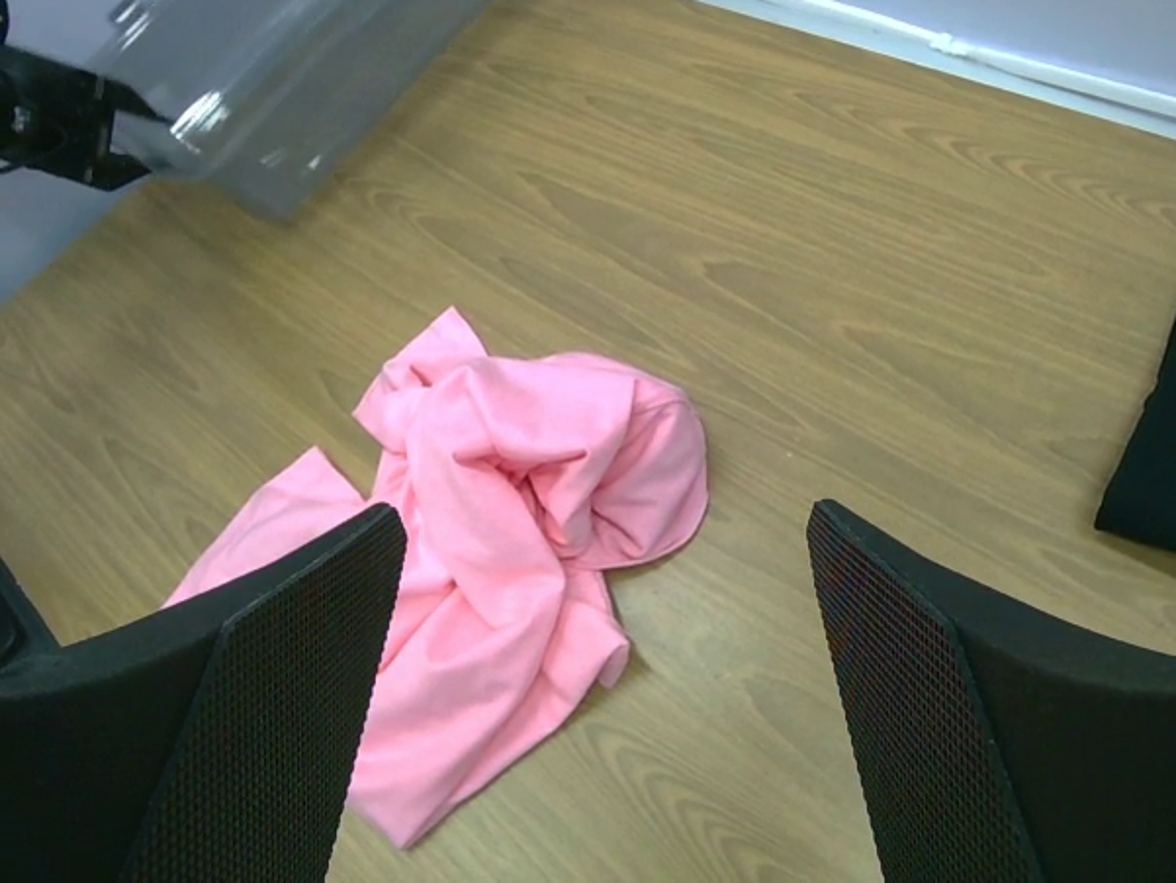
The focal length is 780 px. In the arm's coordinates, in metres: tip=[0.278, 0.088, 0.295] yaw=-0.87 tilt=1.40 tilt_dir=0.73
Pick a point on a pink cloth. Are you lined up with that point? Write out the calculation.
Pink cloth: pixel (533, 476)
Where the gripper would land if it went straight down: (732, 734)
Offset right in the picture ~ -0.092 m
Offset up in the picture ~ 0.125 m
Picture right, in the arm's axes = (cos(yaw), sin(yaw)) = (cos(-0.87), sin(-0.87)) = (0.645, -0.764)
Picture up, in the arm's axes = (-sin(yaw), cos(yaw)) = (0.764, 0.645)
Move = offset right * picture right + offset up * picture up = -0.092 * (0.645, -0.764) + 0.125 * (0.764, 0.645) = (0.036, 0.151) m
Goal = tip + move = (0.278, 0.088) + (0.036, 0.151) = (0.314, 0.239) m
Length of the move = sqrt(0.036**2 + 0.151**2) = 0.155 m
Lined up (within 0.02 m)? 0.155 >= 0.02, so no
